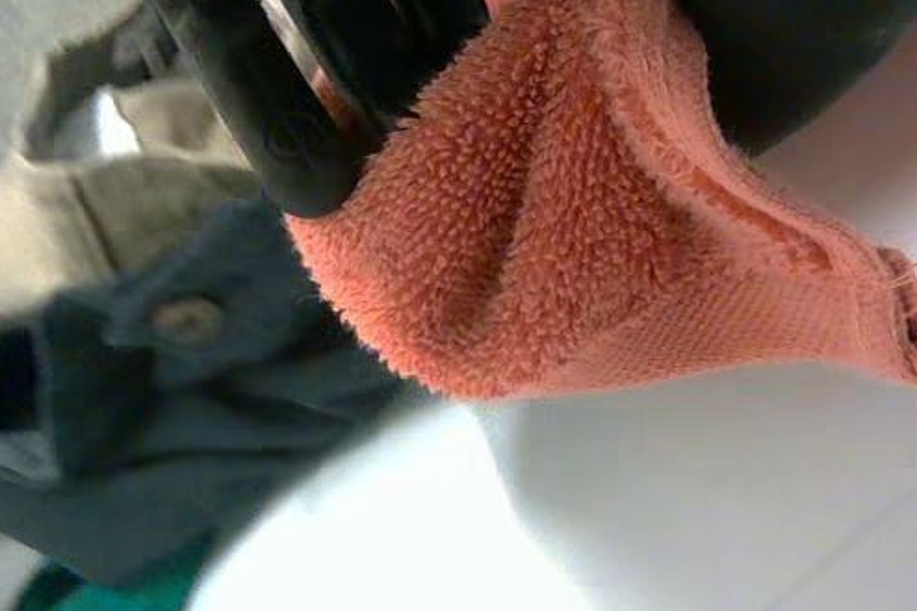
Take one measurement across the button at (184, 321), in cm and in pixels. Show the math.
Physical size ≈ 1.9 cm
Opposite edges: (153, 321), (223, 321)
Size in the image = 223 − 153 = 70 px
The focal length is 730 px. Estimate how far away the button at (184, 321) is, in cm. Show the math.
Depth = focal length × physical size ÷ size in the image = 730 × 1.9 ÷ 70 = 19.8 cm
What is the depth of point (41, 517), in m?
0.249
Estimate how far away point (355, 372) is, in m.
0.236
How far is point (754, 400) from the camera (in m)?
0.166
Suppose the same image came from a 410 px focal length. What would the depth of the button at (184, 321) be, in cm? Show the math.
Depth = focal length × physical size ÷ size in the image = 410 × 1.9 ÷ 70 = 11.1 cm
